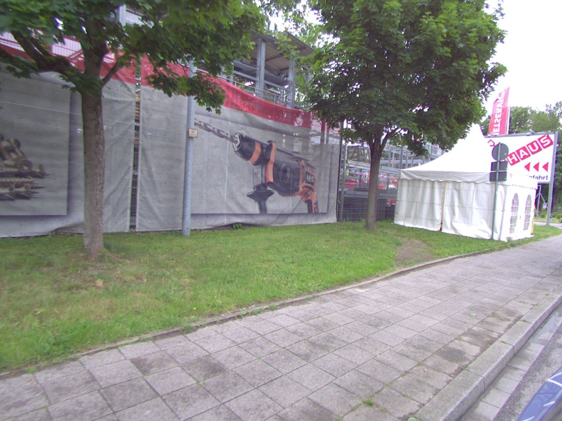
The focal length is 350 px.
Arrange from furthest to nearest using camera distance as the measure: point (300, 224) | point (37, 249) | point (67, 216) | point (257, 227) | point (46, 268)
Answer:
point (300, 224) → point (257, 227) → point (67, 216) → point (37, 249) → point (46, 268)

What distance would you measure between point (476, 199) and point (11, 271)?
1358cm

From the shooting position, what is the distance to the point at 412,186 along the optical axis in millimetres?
14780

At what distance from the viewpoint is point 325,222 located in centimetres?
1322

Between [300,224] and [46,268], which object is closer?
[46,268]

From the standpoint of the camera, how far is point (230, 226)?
10301 mm

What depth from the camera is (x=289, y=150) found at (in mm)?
11727

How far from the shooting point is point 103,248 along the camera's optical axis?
5701 millimetres

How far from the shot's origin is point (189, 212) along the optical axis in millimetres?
8540

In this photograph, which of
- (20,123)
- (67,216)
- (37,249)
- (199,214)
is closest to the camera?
(37,249)

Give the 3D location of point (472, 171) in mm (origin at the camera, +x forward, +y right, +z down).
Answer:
(13044, 6972, -1382)

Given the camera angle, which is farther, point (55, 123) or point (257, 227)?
point (257, 227)

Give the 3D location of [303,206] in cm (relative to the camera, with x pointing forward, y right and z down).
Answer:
(1244, 79, -15)

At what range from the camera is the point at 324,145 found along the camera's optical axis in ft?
42.4

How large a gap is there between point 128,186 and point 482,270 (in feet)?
28.2

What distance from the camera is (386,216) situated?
16.9 meters

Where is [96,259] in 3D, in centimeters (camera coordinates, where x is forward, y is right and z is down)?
(532, -280, 72)

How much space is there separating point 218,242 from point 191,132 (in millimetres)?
2612

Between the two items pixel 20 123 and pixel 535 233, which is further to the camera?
pixel 535 233

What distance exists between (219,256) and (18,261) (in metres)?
3.02

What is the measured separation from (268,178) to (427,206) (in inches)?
276

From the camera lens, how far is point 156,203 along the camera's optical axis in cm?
860

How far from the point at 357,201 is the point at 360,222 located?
124 centimetres
